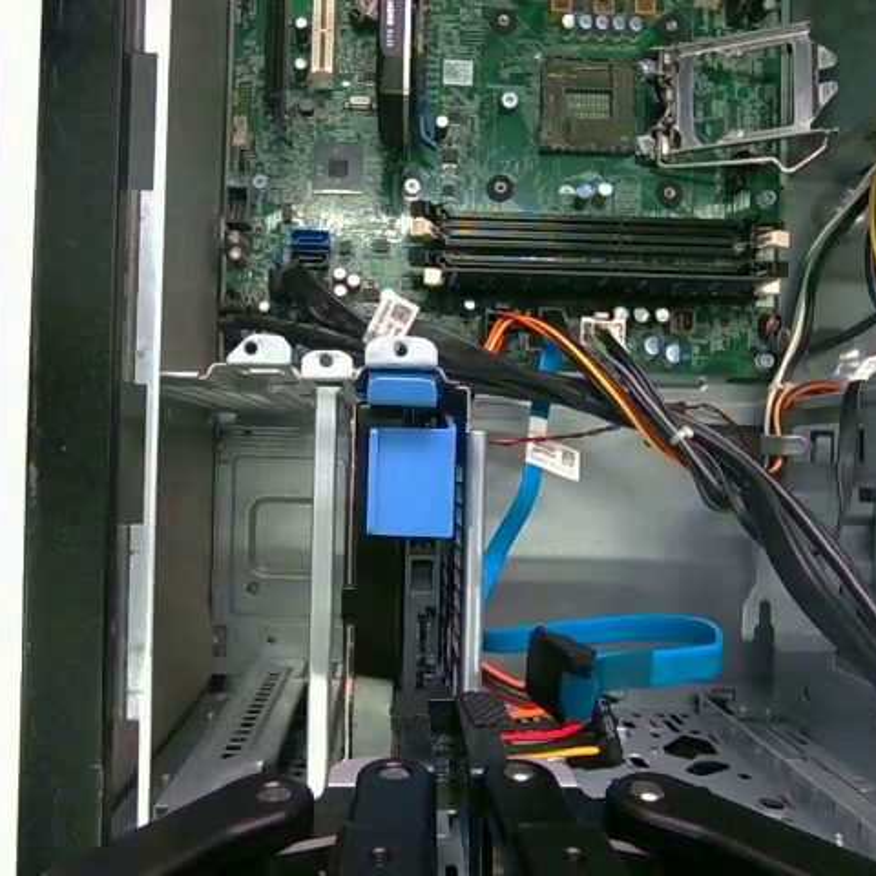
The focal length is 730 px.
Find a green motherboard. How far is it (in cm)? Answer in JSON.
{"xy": [530, 104], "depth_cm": 31.9}
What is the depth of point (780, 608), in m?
0.274
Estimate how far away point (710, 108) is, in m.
0.318
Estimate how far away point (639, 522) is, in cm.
33.5
